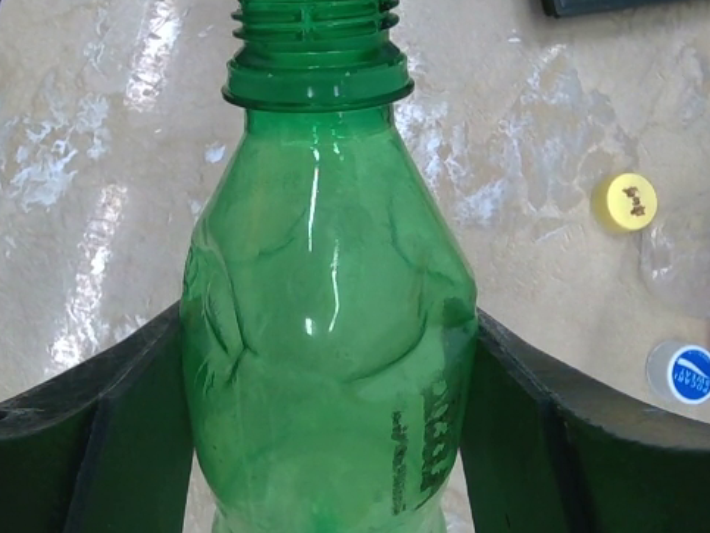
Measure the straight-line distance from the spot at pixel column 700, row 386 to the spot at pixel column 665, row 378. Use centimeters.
1.9 cm
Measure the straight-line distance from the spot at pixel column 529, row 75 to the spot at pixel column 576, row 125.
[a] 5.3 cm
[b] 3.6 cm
b
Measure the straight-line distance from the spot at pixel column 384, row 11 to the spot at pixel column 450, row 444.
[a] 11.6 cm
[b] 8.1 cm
b
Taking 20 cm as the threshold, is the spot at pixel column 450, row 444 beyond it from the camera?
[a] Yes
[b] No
b
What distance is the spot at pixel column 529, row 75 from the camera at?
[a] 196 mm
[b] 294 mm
b
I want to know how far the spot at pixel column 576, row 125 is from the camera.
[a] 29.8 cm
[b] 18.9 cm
a
